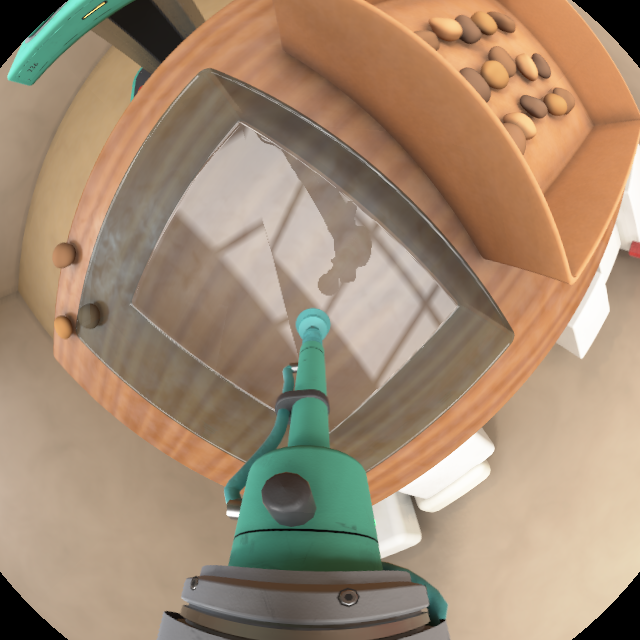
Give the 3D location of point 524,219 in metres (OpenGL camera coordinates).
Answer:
(0.185, 0.091, -0.154)

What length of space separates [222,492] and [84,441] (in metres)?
1.002

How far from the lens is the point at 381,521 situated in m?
1.069

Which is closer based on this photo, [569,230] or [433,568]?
[569,230]

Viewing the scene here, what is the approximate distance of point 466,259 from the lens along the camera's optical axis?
0.960 feet

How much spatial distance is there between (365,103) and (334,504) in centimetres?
34.2

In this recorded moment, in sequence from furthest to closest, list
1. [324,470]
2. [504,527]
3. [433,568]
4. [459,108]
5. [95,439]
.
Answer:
[95,439] → [433,568] → [504,527] → [459,108] → [324,470]

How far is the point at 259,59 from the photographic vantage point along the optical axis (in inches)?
7.39

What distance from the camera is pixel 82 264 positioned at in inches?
10.82

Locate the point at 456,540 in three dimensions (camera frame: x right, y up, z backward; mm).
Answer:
(795, -1285, -853)

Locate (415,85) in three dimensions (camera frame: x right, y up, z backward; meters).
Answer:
(0.080, 0.197, -0.127)

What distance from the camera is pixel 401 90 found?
5.71 inches

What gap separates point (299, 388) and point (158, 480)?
1700 mm

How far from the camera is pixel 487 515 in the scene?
0.830 metres

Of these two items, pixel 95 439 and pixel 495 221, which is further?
pixel 95 439

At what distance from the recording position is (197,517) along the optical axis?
104.8 cm

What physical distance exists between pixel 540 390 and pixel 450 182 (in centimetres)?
157.9

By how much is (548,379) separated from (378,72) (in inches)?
68.04

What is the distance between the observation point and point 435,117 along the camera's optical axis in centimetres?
14.8

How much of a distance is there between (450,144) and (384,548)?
1.654m

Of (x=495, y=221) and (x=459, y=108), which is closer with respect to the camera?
(x=459, y=108)

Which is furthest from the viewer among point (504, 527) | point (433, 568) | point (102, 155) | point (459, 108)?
point (433, 568)

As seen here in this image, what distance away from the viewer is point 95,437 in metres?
0.950
